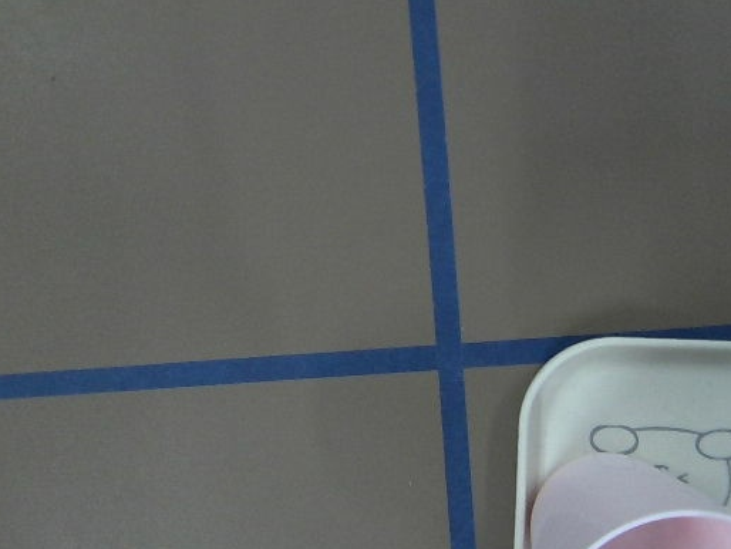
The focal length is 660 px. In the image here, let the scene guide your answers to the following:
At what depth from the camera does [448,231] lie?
0.253 m

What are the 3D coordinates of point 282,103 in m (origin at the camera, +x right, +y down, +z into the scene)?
(-0.032, -0.065, 0.256)

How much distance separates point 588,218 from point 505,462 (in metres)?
0.100

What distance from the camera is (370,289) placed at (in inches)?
10.12

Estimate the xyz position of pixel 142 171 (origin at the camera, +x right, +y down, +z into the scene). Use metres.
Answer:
(-0.086, -0.040, 0.262)

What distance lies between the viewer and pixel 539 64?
0.813 feet

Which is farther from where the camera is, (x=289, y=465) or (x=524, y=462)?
(x=289, y=465)

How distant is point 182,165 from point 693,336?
207 mm

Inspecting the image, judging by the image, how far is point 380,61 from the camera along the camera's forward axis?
25.3 centimetres

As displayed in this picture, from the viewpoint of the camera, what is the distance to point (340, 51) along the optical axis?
25.4 cm

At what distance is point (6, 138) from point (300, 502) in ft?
0.603

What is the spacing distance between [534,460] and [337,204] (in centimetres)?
12.4

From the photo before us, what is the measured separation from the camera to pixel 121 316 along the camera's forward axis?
26.6 cm

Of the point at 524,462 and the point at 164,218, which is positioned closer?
the point at 524,462

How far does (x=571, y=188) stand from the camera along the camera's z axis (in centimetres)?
24.9

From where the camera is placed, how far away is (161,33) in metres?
0.259

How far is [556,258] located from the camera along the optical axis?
0.822ft

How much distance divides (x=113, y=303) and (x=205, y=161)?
0.221 feet

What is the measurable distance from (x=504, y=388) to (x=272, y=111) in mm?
139

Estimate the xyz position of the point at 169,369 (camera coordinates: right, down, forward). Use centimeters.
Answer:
(-7.7, 3.8, 26.5)

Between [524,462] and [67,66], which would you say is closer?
[524,462]
